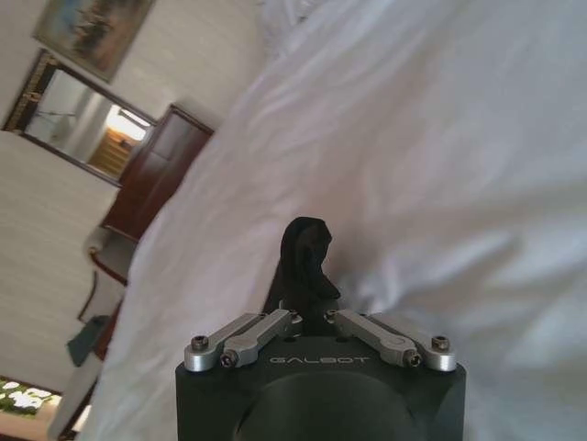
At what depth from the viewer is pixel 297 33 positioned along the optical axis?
0.944 meters

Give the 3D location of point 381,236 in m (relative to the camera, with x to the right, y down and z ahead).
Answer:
(0.062, 0.008, 0.244)

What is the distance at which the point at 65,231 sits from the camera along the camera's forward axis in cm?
331.1

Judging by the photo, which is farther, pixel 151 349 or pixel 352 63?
pixel 151 349

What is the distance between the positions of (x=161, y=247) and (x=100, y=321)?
2956 mm

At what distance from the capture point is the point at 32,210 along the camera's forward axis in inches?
125.61

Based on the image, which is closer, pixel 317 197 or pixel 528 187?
pixel 528 187

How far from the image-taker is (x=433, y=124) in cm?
24.2

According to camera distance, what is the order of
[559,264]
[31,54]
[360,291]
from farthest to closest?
[31,54], [360,291], [559,264]

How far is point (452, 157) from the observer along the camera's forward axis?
8.41 inches

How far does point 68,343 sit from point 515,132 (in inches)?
159.96

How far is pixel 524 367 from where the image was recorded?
13.6 centimetres

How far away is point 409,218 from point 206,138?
283.8 centimetres

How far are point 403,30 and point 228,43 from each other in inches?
122.95

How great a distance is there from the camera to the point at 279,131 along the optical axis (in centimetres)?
57.9

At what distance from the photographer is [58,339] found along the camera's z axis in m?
3.616

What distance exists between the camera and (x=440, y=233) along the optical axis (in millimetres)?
198

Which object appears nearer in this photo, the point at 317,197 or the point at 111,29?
the point at 317,197

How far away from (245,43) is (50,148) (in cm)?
189.4

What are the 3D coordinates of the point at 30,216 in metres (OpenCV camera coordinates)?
(-2.317, -0.072, 3.201)

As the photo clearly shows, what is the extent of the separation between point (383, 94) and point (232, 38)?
3191 mm

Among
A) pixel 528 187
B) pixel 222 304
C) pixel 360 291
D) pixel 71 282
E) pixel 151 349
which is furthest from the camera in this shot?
pixel 71 282

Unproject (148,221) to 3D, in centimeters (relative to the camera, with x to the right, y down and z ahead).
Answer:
(-117.3, -2.0, 298.9)
